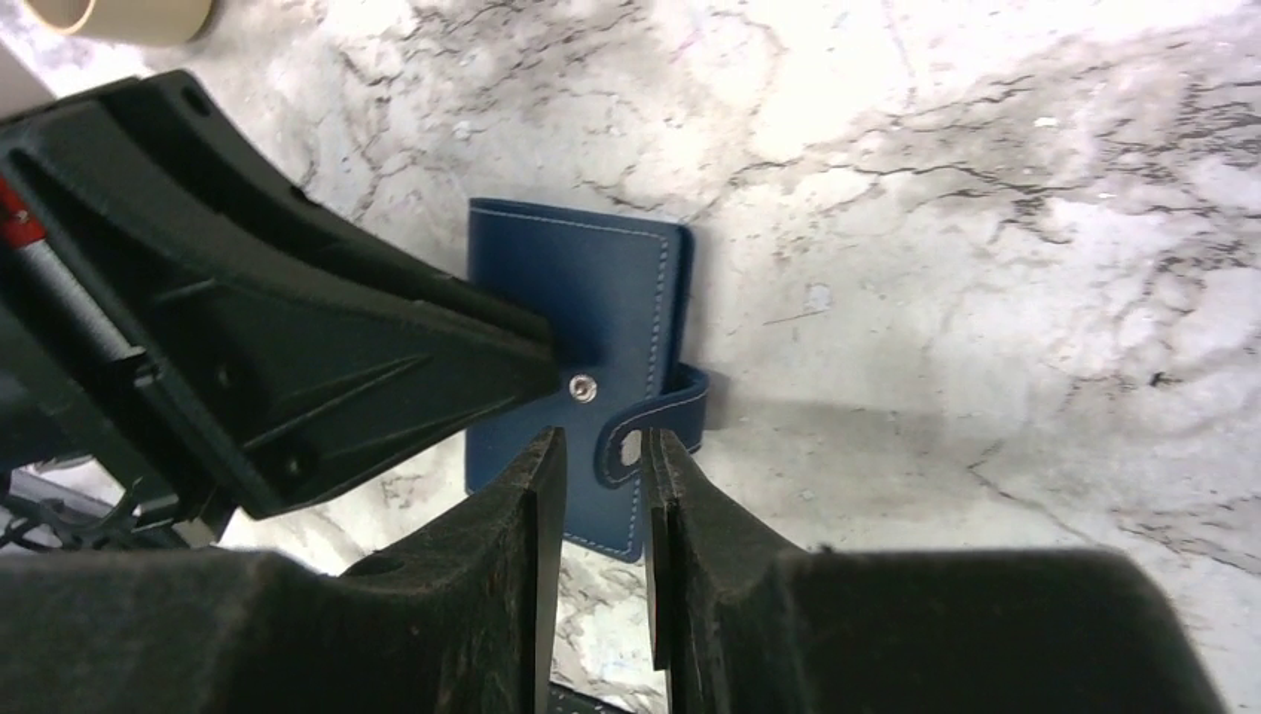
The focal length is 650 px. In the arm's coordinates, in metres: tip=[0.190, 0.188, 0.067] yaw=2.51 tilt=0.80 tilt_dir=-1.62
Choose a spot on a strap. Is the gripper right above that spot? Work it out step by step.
Strap: pixel (671, 412)
Going straight down, the gripper lands at: (673, 400)
Gap right in the picture: about 0.002 m
Gap up in the picture: about -0.002 m
Picture right, in the arm's axes = (cos(yaw), sin(yaw)) = (cos(2.51), sin(2.51)) = (-0.807, 0.590)
Picture up, in the arm's axes = (-sin(yaw), cos(yaw)) = (-0.590, -0.807)
Move = gap right * picture right + gap up * picture up = 0.002 * (-0.807, 0.590) + (-0.002) * (-0.590, -0.807) = (0.000, 0.003) m
Target = tip + move = (0.190, 0.188) + (0.000, 0.003) = (0.190, 0.191) m
Length of the move = sqrt(0.000^2 + 0.003^2) = 0.003 m
Lined up (within 0.02 m)? 0.003 < 0.02, so yes
